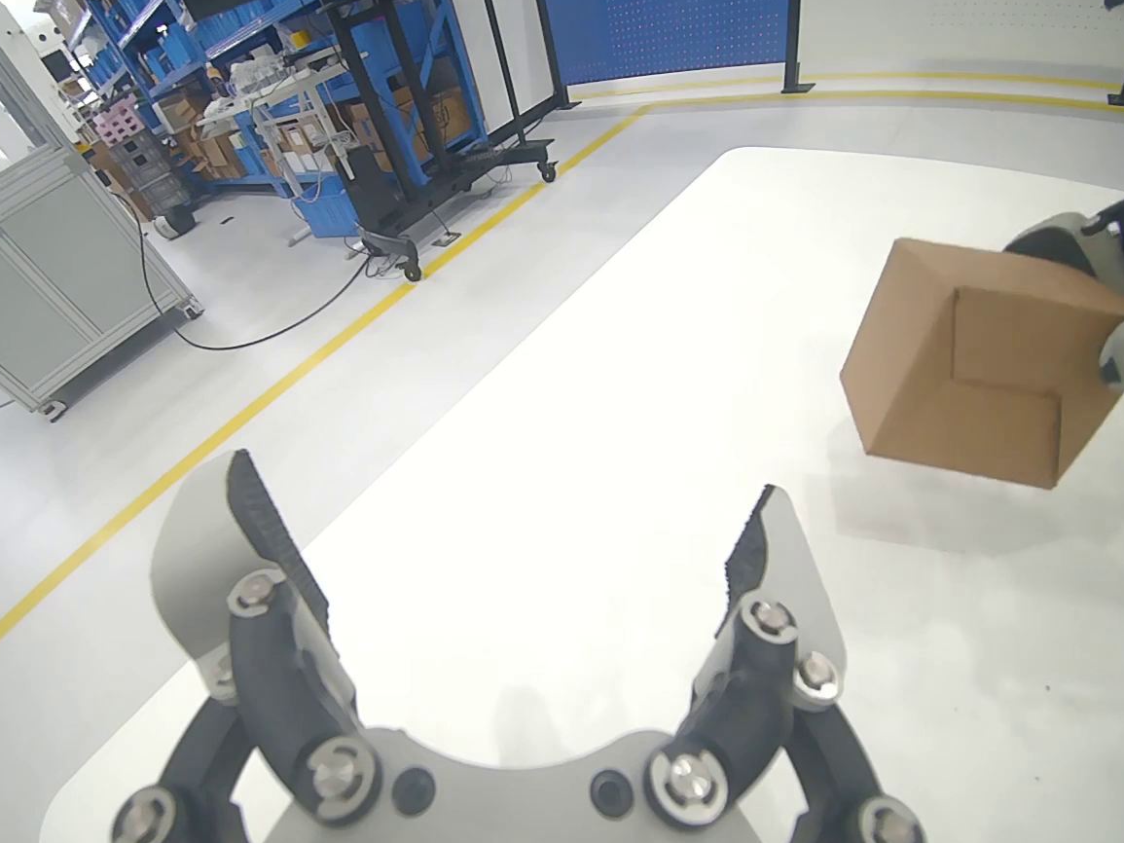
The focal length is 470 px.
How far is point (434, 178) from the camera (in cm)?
235.1
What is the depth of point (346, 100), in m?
2.285
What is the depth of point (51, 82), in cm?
370.7
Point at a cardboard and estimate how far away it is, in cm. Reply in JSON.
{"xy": [970, 369], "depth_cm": 17.8}
